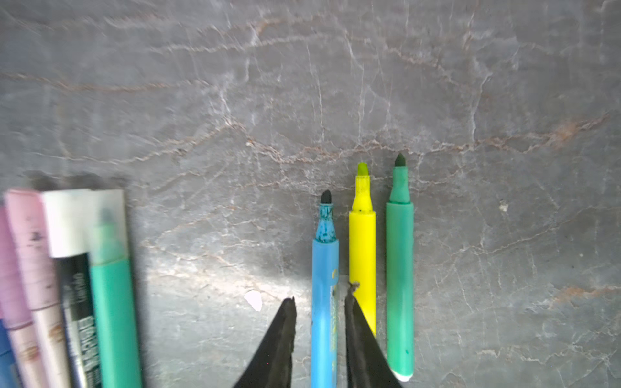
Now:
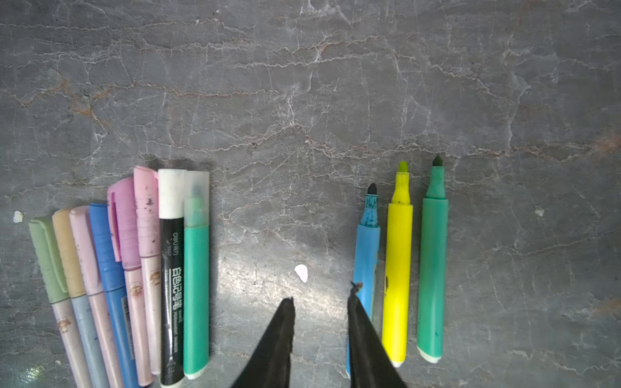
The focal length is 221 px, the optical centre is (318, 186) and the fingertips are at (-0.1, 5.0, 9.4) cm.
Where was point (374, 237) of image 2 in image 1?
[331, 253]
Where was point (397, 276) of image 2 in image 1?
[362, 291]
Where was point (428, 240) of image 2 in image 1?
[394, 248]
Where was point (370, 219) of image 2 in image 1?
[324, 233]
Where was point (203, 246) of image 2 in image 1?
[121, 285]
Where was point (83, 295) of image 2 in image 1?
out of view
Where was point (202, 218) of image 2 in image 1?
[117, 249]
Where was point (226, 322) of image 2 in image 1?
[165, 370]
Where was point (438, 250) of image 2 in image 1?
[404, 258]
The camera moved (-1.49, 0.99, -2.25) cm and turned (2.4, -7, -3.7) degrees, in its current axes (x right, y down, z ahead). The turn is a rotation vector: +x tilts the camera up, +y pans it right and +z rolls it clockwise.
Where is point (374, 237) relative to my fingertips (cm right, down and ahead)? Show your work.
Same point in image 1: (331, 253)
Lens distortion: small
Without the rotation = (331, 253) rotated by (-2.4, 7, 3.7) degrees = (354, 266)
Disparity in y = 266 − 237 = 29 px
Pixels from centre = 266 − 186 = 80 px
Depth = (focal length × move down − pixels from centre × move ahead) ÷ disparity = (221 × 0.99 − 80 × (-2.25)) ÷ 29 = (218.79 − (-180)) ÷ 29 = 398.79 ÷ 29 = 13.8 cm
Right of the camera ≈ 3.5 cm
Down from the camera ≈ 3.0 cm
From the fingertips = (right, down, depth) − fingertips = (3.5, 3.0, 13.8) − (-0.1, 5.0, 9.4) = (3.6, -2.0, 4.4) cm
If I closed now, would that point be between the fingertips? no
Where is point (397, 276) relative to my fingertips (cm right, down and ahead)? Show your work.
Same point in image 1: (362, 291)
Lens distortion: small
Without the rotation = (362, 291) rotated by (-2.4, 7, 3.7) degrees = (385, 310)
Disparity in y = 310 − 276 = 34 px
Pixels from centre = 310 − 186 = 124 px
Depth = (focal length × move down − pixels from centre × move ahead) ÷ disparity = (221 × 0.99 − 124 × (-2.25)) ÷ 34 = (218.79 − (-279)) ÷ 34 = 497.79 ÷ 34 = 14.6 cm
Right of the camera ≈ 5.2 cm
Down from the camera ≈ 5.6 cm
From the fingertips = (right, down, depth) − fingertips = (5.2, 5.6, 14.6) − (-0.1, 5.0, 9.4) = (5.3, 0.6, 5.2) cm
If I closed now, would that point be between the fingertips? no
